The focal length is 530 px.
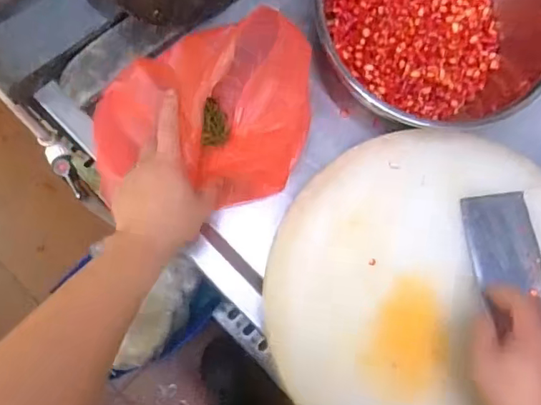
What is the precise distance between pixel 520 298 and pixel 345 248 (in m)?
0.180

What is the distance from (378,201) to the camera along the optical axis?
603 millimetres

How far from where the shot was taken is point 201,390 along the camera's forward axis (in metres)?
1.396

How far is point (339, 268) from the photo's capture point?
585 millimetres

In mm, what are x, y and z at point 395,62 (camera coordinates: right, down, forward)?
(152, -170, 659)

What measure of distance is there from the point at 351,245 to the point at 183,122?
226mm

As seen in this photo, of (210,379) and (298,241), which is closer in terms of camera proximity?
(298,241)

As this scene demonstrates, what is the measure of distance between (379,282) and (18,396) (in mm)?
376

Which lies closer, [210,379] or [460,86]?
[460,86]

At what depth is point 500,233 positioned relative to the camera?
2.010ft

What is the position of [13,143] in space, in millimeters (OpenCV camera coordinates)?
(-693, -159, 1422)

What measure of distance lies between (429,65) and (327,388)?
0.404 metres

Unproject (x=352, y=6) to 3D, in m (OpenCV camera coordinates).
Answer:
(0.100, -0.241, 0.666)

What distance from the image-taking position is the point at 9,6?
2.042 ft

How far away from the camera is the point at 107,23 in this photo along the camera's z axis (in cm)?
64.0

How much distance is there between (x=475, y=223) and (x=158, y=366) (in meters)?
1.021

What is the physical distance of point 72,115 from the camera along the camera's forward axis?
2.077 ft

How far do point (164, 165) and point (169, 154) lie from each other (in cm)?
1.3

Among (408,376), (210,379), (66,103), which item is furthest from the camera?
(210,379)

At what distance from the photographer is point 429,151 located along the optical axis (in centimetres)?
61.8

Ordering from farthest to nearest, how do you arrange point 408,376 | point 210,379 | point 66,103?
point 210,379, point 66,103, point 408,376

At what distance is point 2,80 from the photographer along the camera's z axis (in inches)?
23.86

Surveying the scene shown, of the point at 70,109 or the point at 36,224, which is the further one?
the point at 36,224
